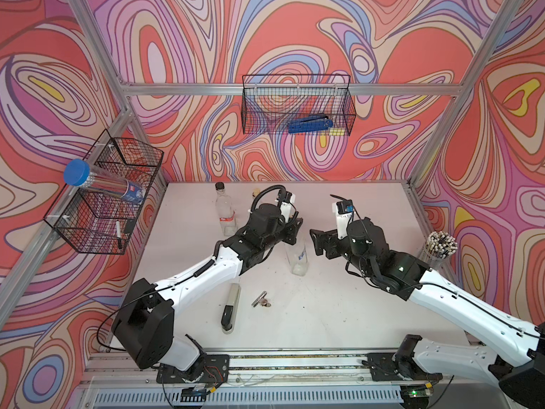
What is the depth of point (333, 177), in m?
1.24
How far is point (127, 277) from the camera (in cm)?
97.3
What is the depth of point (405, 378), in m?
0.72
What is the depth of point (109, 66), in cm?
82.7
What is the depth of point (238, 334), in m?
0.82
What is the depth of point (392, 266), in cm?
52.1
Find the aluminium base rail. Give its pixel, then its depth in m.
(230, 378), 0.745 m
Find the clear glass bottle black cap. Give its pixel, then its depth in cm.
(223, 201), 89.0 cm
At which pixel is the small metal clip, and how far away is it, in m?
(260, 299), 0.873 m
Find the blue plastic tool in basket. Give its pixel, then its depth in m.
(322, 121), 0.879 m
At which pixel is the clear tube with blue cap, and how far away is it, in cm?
(78, 172), 63.3 cm
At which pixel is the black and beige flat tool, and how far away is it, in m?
(228, 317), 0.796 m
